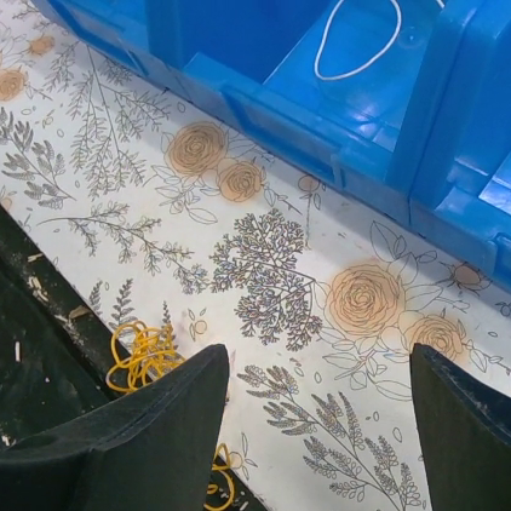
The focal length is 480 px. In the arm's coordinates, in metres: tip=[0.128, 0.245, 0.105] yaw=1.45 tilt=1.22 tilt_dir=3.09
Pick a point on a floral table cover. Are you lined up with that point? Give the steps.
Floral table cover: at (174, 223)
Going straight down, the gripper lands at: (358, 395)
Gap right in the picture ~ -0.107 m
Gap up in the picture ~ 0.103 m
Picture right, in the arm's axes = (cos(yaw), sin(yaw)) = (cos(1.45), sin(1.45)) = (0.121, 0.993)
Picture up, in the arm's axes = (-sin(yaw), cos(yaw)) = (-0.993, 0.121)
Move = gap right * picture right + gap up * picture up = -0.107 * (0.121, 0.993) + 0.103 * (-0.993, 0.121) = (-0.115, -0.094) m
Target = tip + move = (0.128, 0.245) + (-0.115, -0.094) = (0.013, 0.151) m
Length of the move = sqrt((-0.115)**2 + (-0.094)**2) = 0.149 m
Lined up (within 0.02 m)? 0.149 >= 0.02, so no
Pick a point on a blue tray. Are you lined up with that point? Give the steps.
Blue tray: at (471, 136)
Going straight down, the gripper lands at: (358, 395)
Gap right in the picture ~ 0.056 m
Gap up in the picture ~ 0.084 m
Picture right, in the arm's axes = (cos(yaw), sin(yaw)) = (cos(1.45), sin(1.45)) = (0.121, 0.993)
Picture up, in the arm's axes = (-sin(yaw), cos(yaw)) = (-0.993, 0.121)
Move = gap right * picture right + gap up * picture up = 0.056 * (0.121, 0.993) + 0.084 * (-0.993, 0.121) = (-0.077, 0.066) m
Target = tip + move = (0.128, 0.245) + (-0.077, 0.066) = (0.051, 0.311) m
Length of the move = sqrt((-0.077)**2 + 0.066**2) = 0.101 m
Lined up (within 0.02 m)? 0.101 >= 0.02, so no
